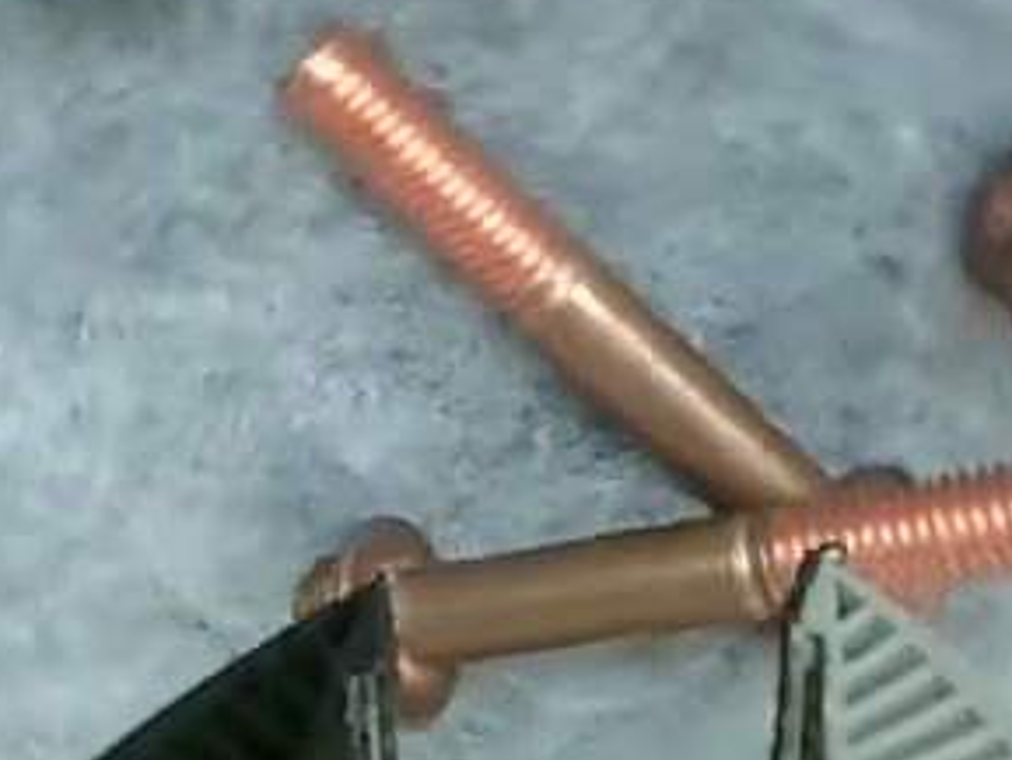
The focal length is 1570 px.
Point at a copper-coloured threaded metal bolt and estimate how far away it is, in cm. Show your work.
Position in the image: (348, 96)
Edges: (309, 54), (776, 503)
Size in pixels = √((776 - 309)² + (503 - 54)²) = 648 px
Physical size ≈ 5.9 cm
Distance from the camera = focal length · physical size / size in pixels = 1570 · 5.9 / 648 = 14.3 cm
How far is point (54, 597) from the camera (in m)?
0.173
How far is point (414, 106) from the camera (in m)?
0.139
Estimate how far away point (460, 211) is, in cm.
14.1
